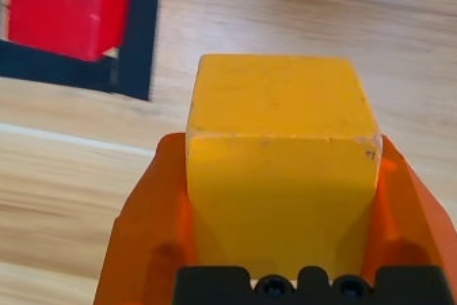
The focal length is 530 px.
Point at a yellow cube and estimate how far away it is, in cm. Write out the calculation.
Position in the image: (284, 140)
Opposite edges: (188, 164), (377, 169)
Size in the image = √((377 − 188)² + (169 − 164)²) = 189 px
Real size ≈ 4.0 cm
Distance = focal length × real size / size in the image = 530 × 4.0 / 189 = 11.2 cm
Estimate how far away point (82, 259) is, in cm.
31.6
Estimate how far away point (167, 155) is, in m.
0.129
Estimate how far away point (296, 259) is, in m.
0.122
